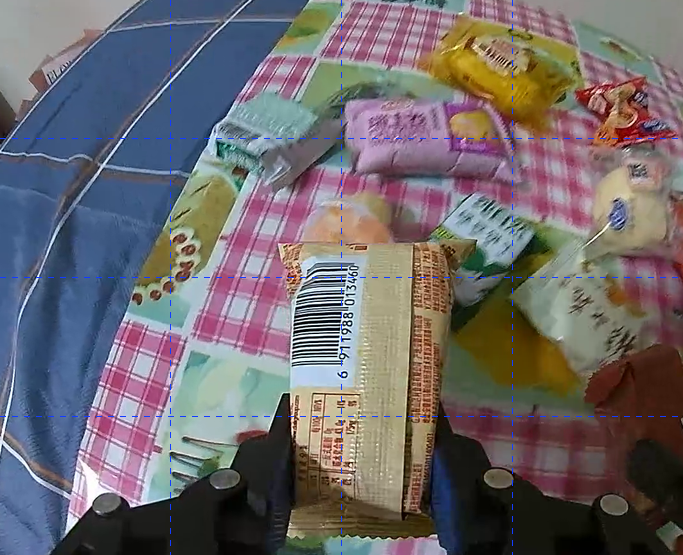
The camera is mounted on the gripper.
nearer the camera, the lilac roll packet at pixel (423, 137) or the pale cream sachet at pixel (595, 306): the pale cream sachet
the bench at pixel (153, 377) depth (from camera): 0.192 m
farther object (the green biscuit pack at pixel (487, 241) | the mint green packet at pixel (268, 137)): the mint green packet
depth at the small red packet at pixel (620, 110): 0.224 m
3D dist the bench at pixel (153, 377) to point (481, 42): 0.305 m
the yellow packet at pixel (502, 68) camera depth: 0.234 m
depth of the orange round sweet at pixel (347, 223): 0.185 m
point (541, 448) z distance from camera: 0.167 m
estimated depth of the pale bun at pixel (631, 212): 0.181 m
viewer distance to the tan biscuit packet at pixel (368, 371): 0.098 m
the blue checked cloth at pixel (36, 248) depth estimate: 0.232 m
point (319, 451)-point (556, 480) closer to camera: point (319, 451)
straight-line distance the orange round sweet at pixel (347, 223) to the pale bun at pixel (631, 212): 0.164 m
